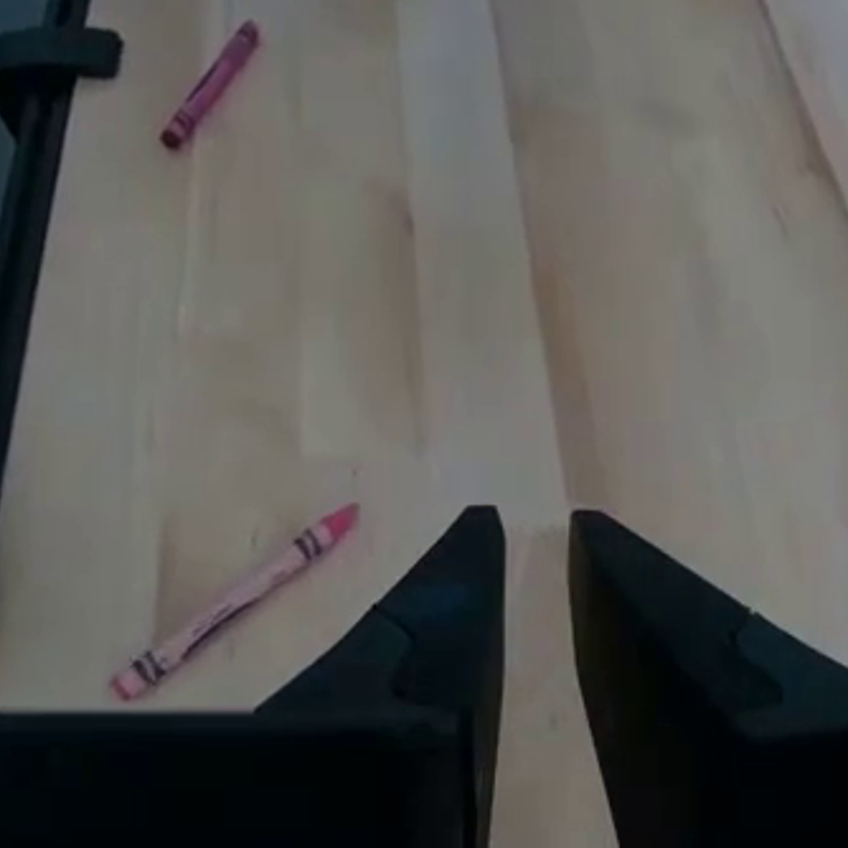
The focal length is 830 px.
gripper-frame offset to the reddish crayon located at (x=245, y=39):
113 mm left, 77 mm up and 325 mm forward
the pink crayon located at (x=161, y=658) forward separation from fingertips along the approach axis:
117 mm
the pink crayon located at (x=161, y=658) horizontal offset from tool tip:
105 mm left
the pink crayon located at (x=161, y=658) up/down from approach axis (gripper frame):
112 mm down
